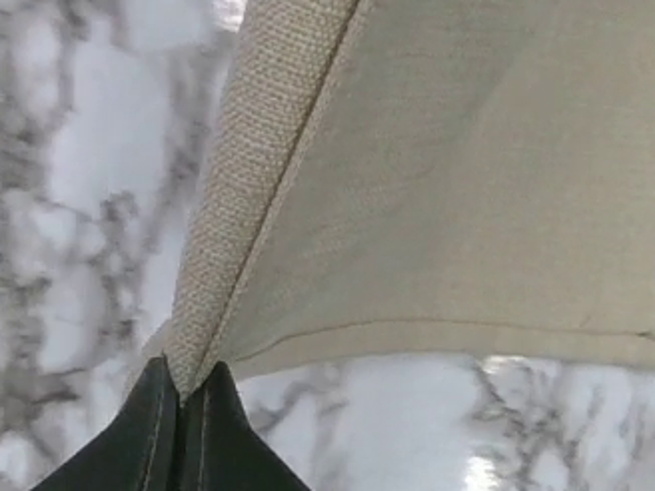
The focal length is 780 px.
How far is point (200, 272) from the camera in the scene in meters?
0.119

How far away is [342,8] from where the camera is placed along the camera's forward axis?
0.109m

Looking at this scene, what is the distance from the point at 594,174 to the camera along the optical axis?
267 mm

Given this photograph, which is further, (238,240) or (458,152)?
(458,152)

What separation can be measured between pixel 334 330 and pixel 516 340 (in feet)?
0.204

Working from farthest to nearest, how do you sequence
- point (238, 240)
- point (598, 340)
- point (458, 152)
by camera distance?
1. point (598, 340)
2. point (458, 152)
3. point (238, 240)

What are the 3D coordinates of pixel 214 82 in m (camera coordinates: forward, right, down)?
(0.263, -0.038, -0.055)

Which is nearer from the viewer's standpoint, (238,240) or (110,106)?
(238,240)

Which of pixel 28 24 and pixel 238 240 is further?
pixel 28 24

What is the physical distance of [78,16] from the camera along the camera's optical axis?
0.258m

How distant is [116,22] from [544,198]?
0.500ft

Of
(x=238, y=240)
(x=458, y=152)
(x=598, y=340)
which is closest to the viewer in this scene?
(x=238, y=240)

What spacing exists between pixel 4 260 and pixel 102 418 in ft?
0.216

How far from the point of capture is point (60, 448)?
26.9cm

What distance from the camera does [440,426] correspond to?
10.97 inches

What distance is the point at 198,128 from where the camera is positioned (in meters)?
0.263

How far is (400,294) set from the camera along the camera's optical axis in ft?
0.863

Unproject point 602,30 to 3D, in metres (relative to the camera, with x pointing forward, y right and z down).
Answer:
(0.261, 0.085, -0.067)

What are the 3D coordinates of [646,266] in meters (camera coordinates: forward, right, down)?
(0.275, 0.105, 0.007)

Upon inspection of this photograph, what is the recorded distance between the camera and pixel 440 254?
26.2 centimetres

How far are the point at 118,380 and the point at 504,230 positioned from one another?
0.141 metres

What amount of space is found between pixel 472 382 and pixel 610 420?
50 mm

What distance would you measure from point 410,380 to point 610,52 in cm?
12.4
